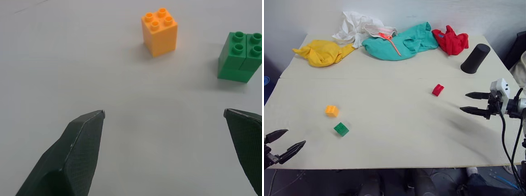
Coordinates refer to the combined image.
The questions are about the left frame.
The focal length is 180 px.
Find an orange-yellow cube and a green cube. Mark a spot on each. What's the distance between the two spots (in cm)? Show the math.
Orange-yellow cube: pixel (159, 31), depth ~ 17.8 cm
Green cube: pixel (241, 56), depth ~ 15.5 cm
Offset in the image plane ~ 7.7 cm
Depth offset = 17.8 - 15.5 = 2.3 cm
Straight-line distance = sqrt(offset in the image plane**2 + depth offset**2) = sqrt(7.7**2 + 2.3**2) = 8.0 cm
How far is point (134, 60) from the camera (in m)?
0.204
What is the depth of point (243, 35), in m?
0.161
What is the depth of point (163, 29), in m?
0.178
